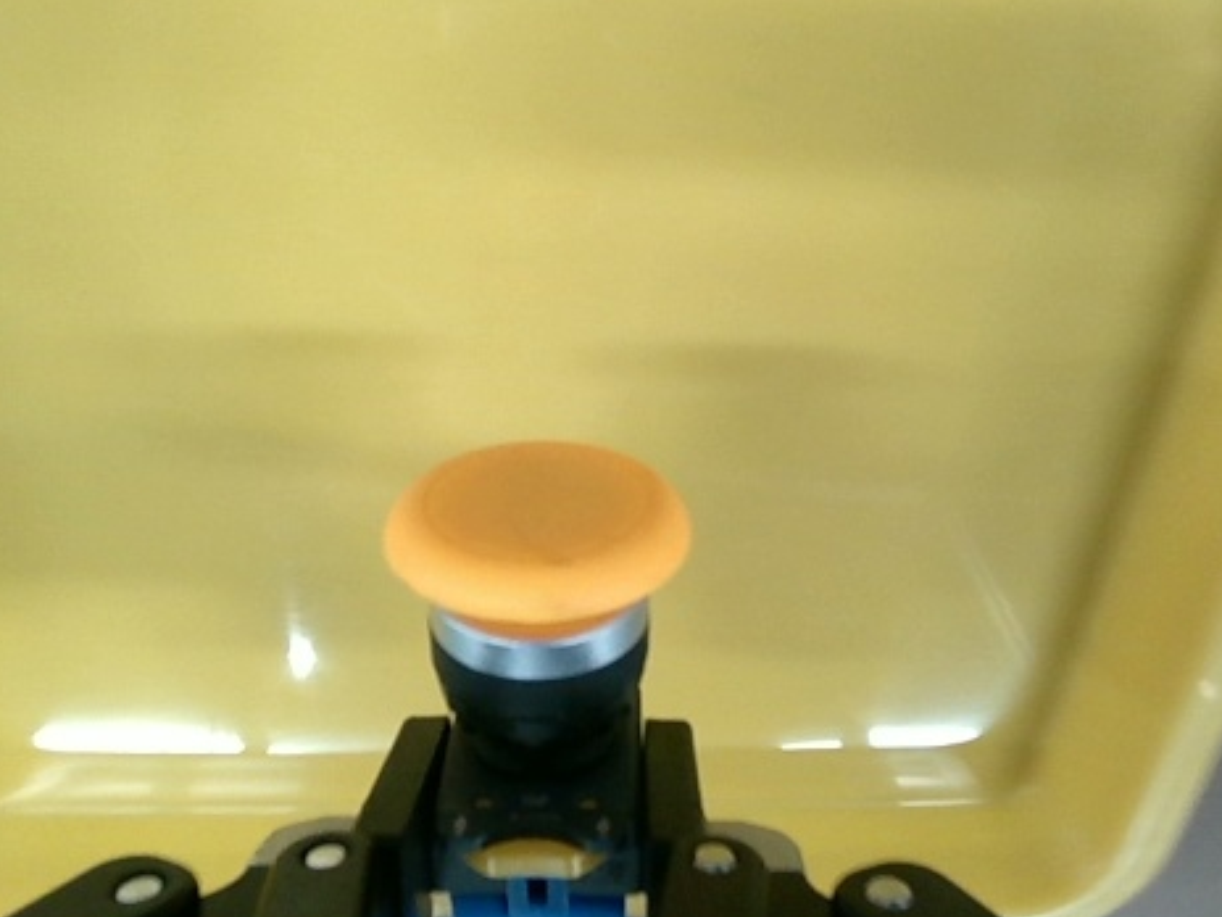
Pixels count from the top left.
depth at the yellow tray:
198 millimetres.
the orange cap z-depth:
125 millimetres.
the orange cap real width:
38 millimetres.
